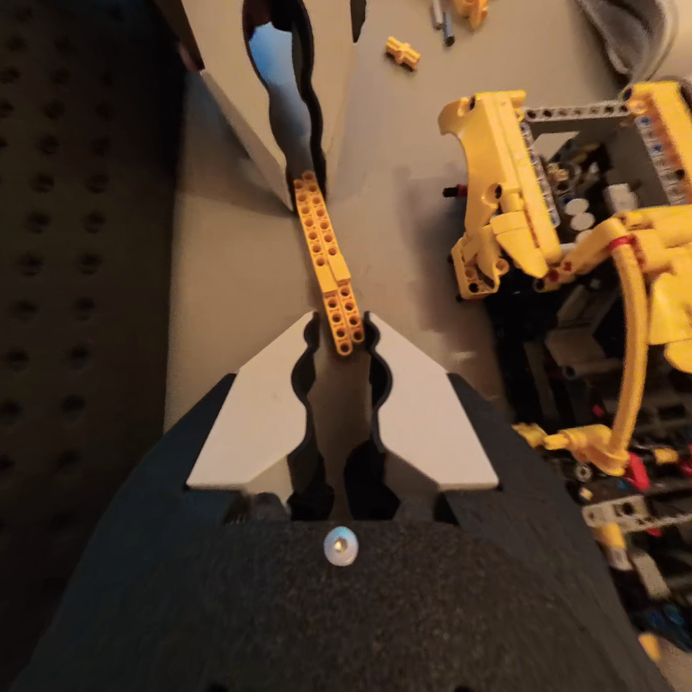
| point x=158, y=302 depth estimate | 5.6in. |
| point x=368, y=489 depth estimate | 5.4in. |
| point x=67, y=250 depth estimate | 5.2in. |
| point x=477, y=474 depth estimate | 2.6in. |
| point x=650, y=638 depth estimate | 4.5in. |
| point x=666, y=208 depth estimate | 4.0in. |
